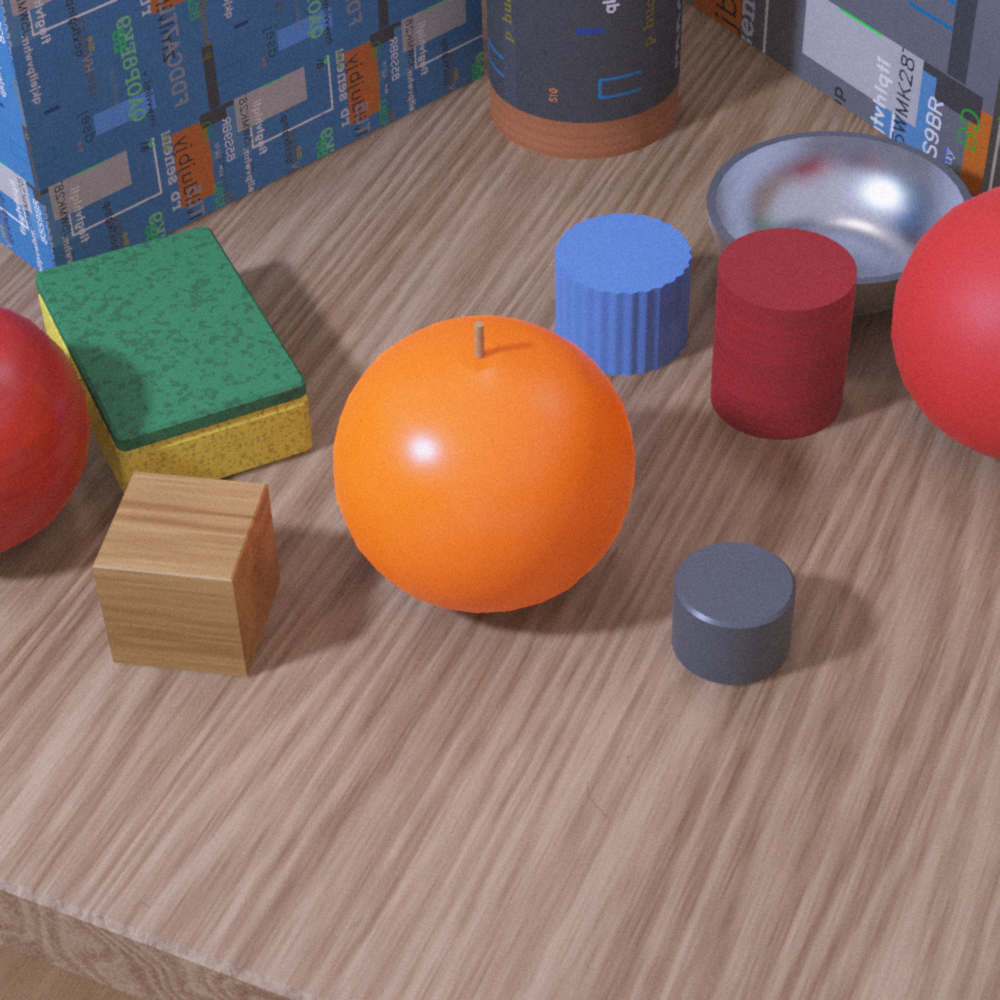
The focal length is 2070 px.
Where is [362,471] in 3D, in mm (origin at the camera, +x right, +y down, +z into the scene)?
(-35, -7, 529)

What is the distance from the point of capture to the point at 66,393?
56.3 centimetres

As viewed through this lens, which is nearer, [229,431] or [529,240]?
[229,431]

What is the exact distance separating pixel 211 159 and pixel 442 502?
0.227m

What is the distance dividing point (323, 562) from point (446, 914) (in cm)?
12.6

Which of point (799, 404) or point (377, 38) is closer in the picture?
point (799, 404)

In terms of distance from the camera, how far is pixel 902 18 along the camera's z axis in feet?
2.296

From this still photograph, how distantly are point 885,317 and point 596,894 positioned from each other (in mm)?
243

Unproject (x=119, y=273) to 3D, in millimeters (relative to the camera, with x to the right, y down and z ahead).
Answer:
(-117, -70, 638)

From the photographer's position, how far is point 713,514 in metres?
0.592

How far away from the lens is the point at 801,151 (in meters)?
0.686

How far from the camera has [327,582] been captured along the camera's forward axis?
0.576 metres

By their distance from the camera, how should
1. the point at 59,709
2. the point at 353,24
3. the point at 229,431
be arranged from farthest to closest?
the point at 353,24 → the point at 229,431 → the point at 59,709

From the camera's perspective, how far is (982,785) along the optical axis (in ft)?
1.699

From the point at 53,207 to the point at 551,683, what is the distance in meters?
0.238

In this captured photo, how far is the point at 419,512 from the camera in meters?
0.520

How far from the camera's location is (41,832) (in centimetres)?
51.4

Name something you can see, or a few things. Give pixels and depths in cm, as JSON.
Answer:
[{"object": "sponge", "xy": [176, 360], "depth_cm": 60.6}]
